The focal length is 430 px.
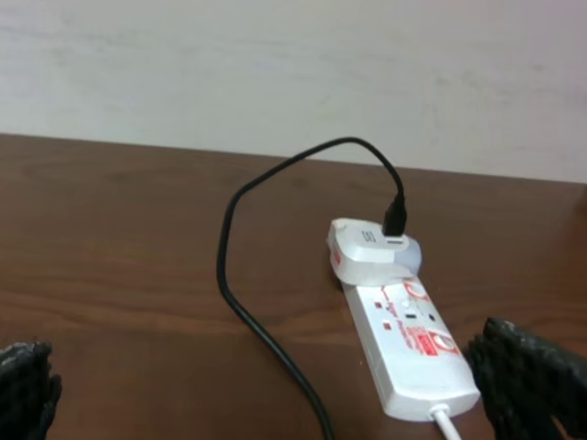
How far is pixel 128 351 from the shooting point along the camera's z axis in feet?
0.942

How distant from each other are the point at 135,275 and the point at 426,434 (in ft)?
0.805

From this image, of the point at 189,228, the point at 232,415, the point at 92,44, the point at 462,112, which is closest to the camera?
the point at 232,415

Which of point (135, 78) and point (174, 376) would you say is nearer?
point (174, 376)

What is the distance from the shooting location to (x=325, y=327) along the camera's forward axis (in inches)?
13.49

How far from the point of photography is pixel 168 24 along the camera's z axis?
1.713 feet

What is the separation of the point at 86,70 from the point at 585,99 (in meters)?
0.683

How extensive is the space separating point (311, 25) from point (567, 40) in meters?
0.335

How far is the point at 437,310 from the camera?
38.5cm

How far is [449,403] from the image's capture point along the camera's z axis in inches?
11.00

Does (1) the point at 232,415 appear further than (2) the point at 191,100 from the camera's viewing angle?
No

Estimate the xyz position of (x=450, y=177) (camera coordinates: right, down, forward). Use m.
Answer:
(0.226, -0.063, 0.650)

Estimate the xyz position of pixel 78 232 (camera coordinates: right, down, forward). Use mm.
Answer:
(-206, 12, 388)

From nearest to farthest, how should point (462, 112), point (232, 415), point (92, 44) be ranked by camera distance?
point (232, 415)
point (92, 44)
point (462, 112)

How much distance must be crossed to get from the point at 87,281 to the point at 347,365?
0.215m

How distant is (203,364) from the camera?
0.291 meters

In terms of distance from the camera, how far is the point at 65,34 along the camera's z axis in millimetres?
514

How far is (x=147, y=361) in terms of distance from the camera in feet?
0.931

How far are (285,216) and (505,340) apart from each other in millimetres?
397

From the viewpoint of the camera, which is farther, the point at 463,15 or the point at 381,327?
the point at 463,15

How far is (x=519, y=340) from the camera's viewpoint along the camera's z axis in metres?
0.083

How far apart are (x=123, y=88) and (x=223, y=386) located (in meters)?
0.439

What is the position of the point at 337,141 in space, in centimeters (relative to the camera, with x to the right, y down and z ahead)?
(5.7, -10.6, 58.6)
